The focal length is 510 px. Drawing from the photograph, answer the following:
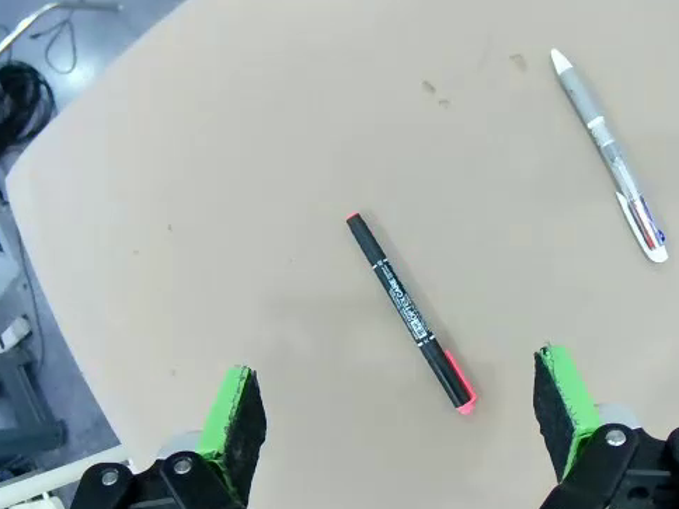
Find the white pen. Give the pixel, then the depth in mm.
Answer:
(608,153), 262 mm

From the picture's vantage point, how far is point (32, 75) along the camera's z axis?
1.453m

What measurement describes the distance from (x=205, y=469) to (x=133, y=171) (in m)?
0.288

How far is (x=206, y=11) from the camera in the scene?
33.0cm

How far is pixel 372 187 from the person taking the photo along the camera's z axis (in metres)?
0.300

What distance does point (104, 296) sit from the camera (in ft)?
1.121

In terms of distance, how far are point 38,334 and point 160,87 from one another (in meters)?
1.447

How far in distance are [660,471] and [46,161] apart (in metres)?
0.426

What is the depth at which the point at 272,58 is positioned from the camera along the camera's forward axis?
317 mm

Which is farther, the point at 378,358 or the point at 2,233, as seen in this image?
the point at 2,233

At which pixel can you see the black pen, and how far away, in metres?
(410, 313), 0.282 metres

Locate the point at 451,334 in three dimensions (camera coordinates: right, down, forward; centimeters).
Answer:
(6.4, 4.7, 28.7)

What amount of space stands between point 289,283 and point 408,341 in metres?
0.080

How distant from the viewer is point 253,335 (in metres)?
0.314

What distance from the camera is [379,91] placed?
0.301 metres

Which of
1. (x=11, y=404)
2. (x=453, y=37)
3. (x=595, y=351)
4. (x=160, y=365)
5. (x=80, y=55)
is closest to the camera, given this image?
(x=595, y=351)

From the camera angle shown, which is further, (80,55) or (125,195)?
(80,55)

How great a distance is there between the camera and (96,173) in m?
0.347

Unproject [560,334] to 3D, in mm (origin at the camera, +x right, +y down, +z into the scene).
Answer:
(127, 47, 272)
